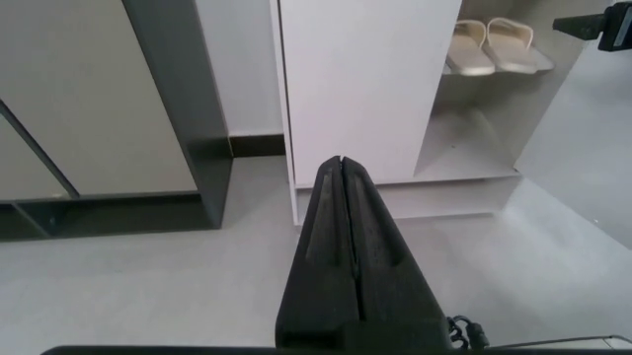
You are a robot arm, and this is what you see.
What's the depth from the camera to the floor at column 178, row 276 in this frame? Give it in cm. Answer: 63.3
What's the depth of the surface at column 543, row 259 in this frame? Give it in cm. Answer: 65.1
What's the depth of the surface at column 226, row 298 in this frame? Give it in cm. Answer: 60.4
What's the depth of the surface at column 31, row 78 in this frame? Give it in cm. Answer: 43.1
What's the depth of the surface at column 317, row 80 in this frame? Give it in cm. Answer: 46.6
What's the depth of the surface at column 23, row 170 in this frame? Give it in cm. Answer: 53.9
